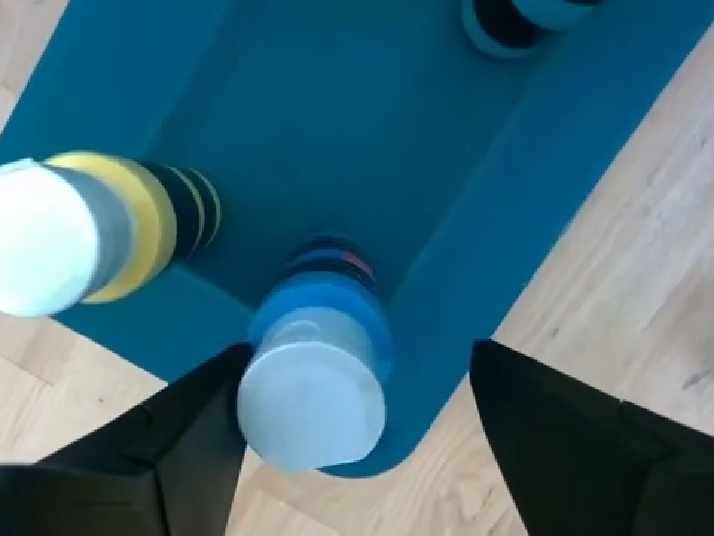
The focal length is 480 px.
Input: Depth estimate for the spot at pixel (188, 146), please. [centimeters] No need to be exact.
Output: 17 cm
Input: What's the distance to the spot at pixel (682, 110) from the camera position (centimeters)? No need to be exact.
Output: 19 cm
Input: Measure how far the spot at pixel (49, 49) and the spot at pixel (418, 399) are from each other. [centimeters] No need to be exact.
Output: 12 cm
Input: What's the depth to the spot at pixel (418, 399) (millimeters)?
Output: 127 mm
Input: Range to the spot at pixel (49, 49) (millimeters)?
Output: 102 mm
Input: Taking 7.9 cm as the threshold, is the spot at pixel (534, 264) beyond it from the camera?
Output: Yes
